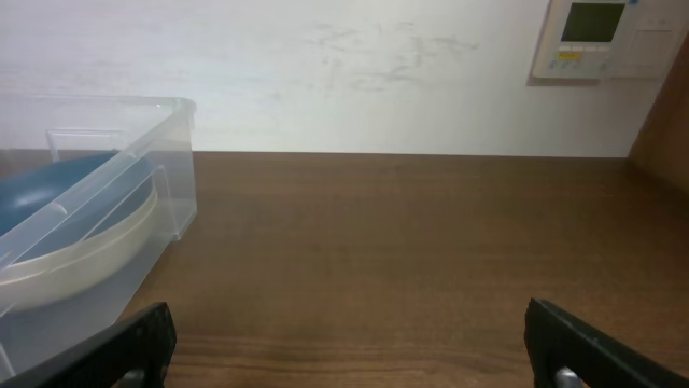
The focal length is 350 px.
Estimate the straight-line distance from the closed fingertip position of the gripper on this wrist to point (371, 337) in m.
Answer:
0.21

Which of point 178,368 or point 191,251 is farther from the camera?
point 191,251

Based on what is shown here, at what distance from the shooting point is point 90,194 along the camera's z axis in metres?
0.23

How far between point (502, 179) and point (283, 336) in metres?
0.42

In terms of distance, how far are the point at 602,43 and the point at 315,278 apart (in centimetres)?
56.5

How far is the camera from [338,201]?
480 mm

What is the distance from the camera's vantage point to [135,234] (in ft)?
1.01

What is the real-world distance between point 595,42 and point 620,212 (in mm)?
267

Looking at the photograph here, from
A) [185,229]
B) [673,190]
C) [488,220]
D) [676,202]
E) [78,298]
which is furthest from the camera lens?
[673,190]

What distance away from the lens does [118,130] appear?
41.0 centimetres

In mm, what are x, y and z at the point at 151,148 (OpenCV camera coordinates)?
(-168, -39, 307)

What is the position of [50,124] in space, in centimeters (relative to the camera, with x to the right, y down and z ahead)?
(-34.0, -8.0, 40.3)

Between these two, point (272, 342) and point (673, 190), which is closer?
point (272, 342)

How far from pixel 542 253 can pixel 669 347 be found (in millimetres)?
127

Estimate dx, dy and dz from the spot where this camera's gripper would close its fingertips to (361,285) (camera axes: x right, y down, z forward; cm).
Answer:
(1.9, 5.5, 24.6)

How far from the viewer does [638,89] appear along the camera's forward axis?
22.73 inches

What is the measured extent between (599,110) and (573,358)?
2.216ft

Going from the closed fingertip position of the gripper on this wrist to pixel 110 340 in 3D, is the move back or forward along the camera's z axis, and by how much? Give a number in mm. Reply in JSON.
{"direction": "back", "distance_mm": 23}

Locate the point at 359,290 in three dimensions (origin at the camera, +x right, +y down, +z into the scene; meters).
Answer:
(0.017, 0.093, 0.335)

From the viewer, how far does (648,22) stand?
52.1cm

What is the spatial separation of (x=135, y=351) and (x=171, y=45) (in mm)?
564

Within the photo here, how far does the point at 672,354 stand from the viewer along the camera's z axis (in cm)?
28.1

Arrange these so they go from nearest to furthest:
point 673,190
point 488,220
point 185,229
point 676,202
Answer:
point 185,229
point 488,220
point 676,202
point 673,190

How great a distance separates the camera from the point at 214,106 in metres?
0.58

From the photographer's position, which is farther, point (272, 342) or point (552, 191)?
point (552, 191)

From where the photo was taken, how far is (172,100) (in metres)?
0.40

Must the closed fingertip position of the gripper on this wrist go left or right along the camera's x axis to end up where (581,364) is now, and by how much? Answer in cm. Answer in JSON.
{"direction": "right", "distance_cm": 5.1}
